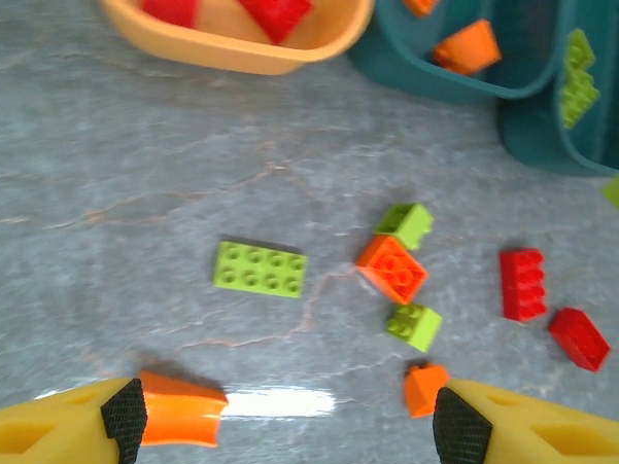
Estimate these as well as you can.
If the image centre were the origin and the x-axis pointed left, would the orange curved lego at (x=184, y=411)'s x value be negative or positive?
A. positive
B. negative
A
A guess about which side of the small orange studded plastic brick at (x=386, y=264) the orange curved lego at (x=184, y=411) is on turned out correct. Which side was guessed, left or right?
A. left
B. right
A
